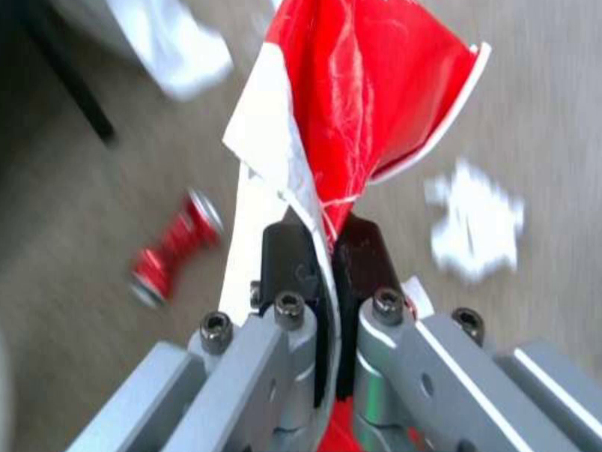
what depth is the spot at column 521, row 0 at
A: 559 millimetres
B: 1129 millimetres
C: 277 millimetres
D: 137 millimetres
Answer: A
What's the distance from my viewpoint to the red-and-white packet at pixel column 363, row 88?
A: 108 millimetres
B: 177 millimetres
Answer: A
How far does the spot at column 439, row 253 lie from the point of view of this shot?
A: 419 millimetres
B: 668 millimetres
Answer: A
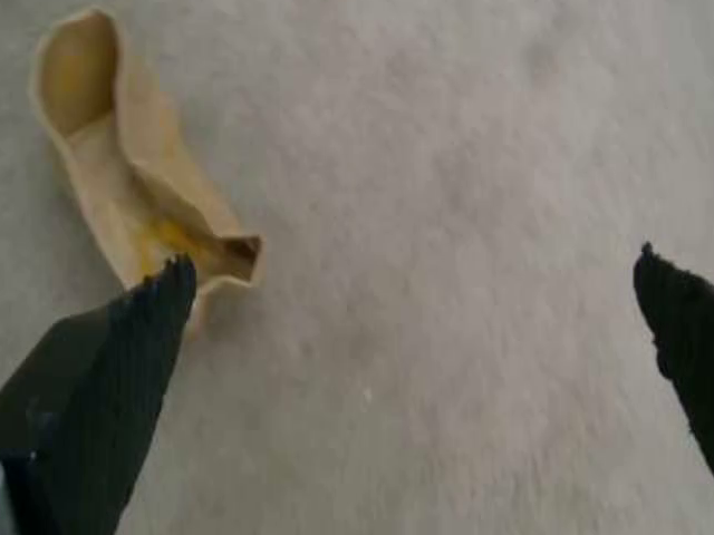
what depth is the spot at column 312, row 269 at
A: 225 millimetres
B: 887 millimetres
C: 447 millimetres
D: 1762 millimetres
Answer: C
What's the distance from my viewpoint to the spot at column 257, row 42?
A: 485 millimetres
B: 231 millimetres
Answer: A
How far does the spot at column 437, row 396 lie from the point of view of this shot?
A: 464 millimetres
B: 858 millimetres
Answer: A
